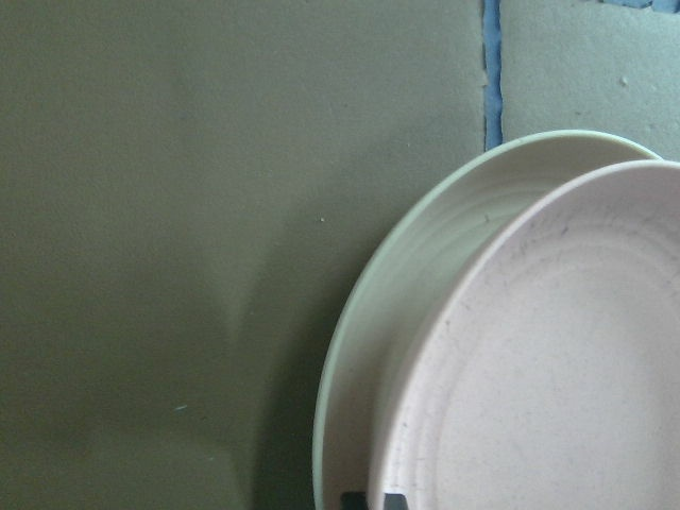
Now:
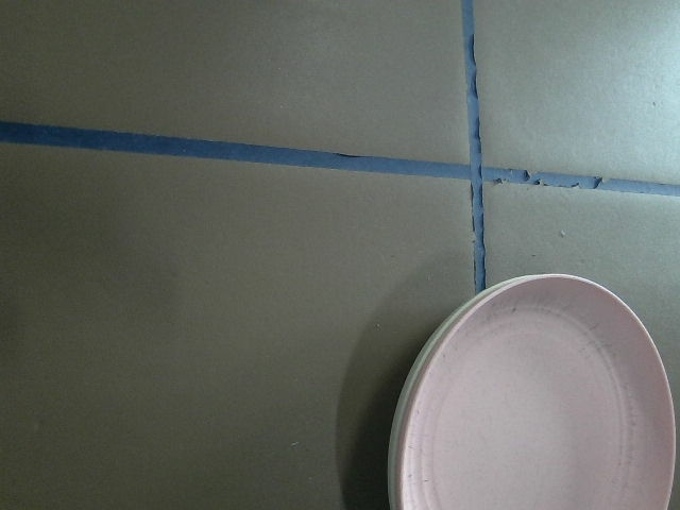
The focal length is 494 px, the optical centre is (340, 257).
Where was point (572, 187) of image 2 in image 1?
[641, 8]
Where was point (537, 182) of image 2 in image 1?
out of view
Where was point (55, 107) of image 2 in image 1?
out of view
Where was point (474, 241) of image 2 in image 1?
[485, 86]
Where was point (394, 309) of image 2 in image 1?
[350, 193]
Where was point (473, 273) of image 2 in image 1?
[482, 138]
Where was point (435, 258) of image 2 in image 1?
[419, 111]
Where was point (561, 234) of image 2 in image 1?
[622, 82]
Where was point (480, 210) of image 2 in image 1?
[496, 36]
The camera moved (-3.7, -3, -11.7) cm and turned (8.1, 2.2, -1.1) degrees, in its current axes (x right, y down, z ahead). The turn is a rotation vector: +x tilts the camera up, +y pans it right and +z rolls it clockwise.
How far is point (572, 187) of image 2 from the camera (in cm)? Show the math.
In image 1: (641, 8)
Lens distortion: small
With the camera's turn undone = (641, 8) rotated by (-8.1, -2.2, 1.1) degrees = (603, 100)
Disparity in y = 100 - 187 = -87 px
Pixels from centre = 100 - 257 = -157 px
Depth = (focal length × move down - pixels from centre × move ahead) / disparity = (494 × (-3) - (-157) × (-11.7)) / (-87) = (-1482 - 1836.9) / (-87) = -3318.9 / (-87) = 38.1 cm
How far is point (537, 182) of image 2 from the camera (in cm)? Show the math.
In image 1: out of view, so can't triangulate
Depth ≈ 36.3 cm
